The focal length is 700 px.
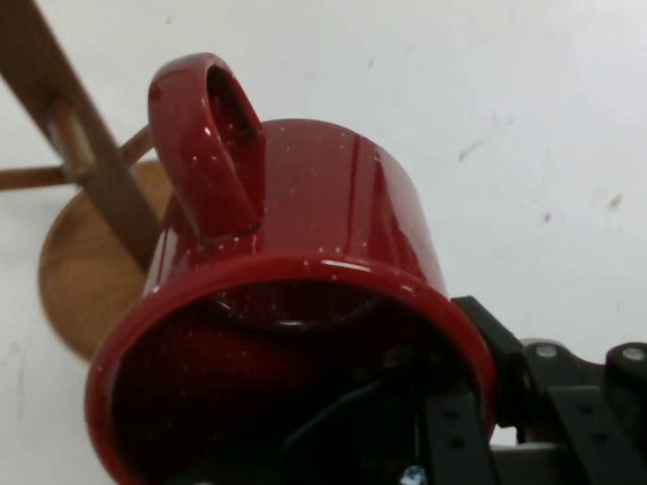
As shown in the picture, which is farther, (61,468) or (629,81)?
(629,81)

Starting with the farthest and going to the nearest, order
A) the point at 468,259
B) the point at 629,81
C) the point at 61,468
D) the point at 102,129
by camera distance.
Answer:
the point at 629,81 > the point at 468,259 > the point at 61,468 > the point at 102,129

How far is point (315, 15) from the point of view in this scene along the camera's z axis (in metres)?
0.529

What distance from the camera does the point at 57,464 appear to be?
0.403m

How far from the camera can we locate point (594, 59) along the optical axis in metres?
0.510

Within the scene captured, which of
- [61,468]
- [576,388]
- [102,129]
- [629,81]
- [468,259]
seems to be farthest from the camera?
[629,81]

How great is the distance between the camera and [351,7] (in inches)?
20.95

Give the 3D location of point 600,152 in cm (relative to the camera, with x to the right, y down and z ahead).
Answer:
(18.9, -6.2, 47.9)

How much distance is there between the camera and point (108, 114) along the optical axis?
1.625ft

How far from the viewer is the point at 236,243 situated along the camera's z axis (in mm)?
138

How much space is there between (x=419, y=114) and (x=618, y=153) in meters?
0.138

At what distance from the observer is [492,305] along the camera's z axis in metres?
0.436

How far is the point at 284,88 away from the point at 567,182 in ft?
0.679

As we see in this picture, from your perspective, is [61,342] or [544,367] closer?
[544,367]

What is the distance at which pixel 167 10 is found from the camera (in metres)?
0.531

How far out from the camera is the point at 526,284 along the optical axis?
1.450 ft

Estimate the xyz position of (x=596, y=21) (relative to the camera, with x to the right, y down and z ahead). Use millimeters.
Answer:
(203, -165, 524)

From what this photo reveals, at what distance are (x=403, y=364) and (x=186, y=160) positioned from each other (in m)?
0.062

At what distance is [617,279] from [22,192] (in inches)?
15.35

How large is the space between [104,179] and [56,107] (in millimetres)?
55

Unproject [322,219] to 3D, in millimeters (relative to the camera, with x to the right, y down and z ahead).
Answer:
(0, -5, 148)

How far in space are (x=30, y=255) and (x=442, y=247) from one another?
0.864 ft

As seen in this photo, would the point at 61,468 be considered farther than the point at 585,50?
No
